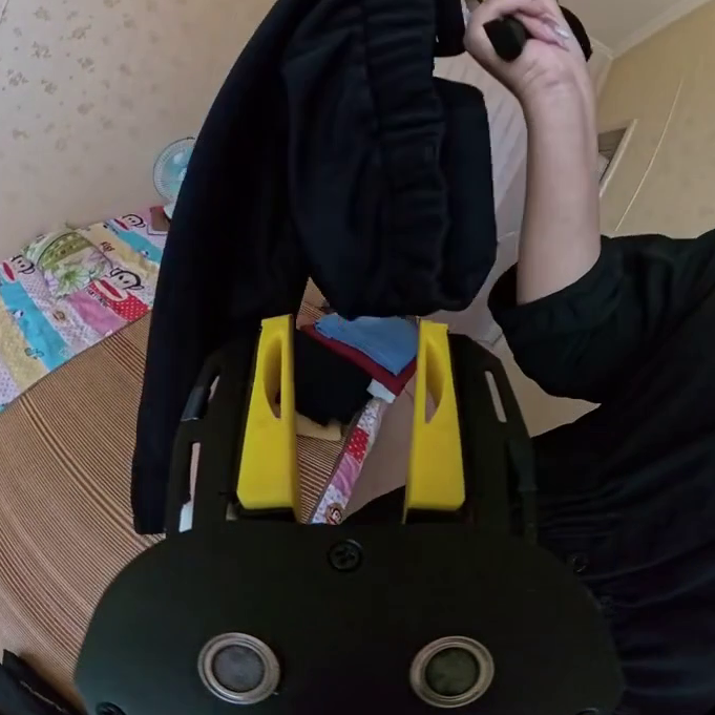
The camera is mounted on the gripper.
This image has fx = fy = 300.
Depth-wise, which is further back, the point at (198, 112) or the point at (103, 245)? the point at (198, 112)
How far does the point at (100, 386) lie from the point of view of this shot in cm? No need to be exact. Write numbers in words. sixty-six centimetres
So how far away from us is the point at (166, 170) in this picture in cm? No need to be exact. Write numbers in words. one hundred fourteen centimetres
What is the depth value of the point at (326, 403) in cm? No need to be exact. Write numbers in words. eighty-five centimetres
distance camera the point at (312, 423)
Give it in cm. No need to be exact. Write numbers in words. eighty-five centimetres
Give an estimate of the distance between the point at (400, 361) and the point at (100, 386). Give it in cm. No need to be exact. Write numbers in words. ninety-three centimetres
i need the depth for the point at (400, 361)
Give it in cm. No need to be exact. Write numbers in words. ninety-six centimetres
